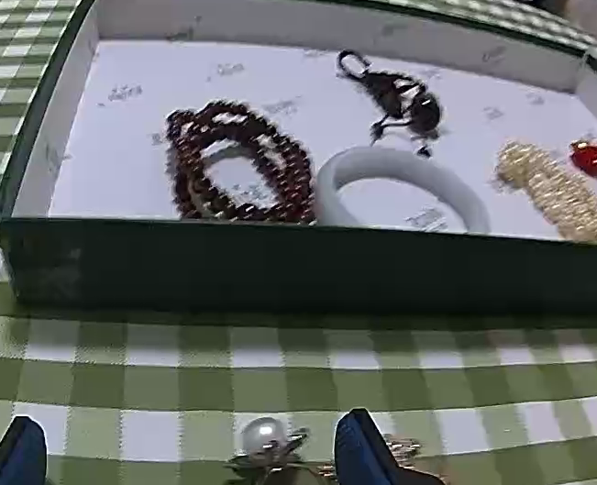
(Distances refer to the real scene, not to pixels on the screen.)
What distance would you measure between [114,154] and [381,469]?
0.539ft

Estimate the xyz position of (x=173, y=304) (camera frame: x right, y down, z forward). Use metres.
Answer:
(-0.036, 0.018, 0.158)

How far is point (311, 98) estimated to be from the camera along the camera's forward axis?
0.898 ft

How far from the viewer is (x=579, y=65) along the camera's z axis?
357mm

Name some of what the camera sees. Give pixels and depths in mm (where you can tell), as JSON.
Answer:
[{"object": "white bangle", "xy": [403, 194]}, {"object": "pearl strand", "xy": [556, 192]}, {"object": "pearl ring", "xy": [273, 479]}, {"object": "small red charm", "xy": [590, 158], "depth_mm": 278}, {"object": "dark bead bracelet", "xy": [239, 165]}, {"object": "green tray", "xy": [367, 270], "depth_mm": 159}]

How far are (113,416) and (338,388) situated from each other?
6.2 cm

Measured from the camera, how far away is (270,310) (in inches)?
6.53

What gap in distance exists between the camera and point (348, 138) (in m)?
0.251

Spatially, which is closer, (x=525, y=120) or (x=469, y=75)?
(x=525, y=120)

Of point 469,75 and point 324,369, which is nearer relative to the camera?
point 324,369

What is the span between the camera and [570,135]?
1.029 feet

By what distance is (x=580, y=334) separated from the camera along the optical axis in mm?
189

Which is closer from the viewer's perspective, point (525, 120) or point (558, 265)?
point (558, 265)

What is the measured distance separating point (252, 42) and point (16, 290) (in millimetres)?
221

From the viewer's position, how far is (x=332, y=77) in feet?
0.975

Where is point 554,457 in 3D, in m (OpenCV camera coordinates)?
(0.080, 0.061, 0.148)

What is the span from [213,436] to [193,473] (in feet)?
0.037

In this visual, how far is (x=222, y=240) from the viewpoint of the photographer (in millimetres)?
142
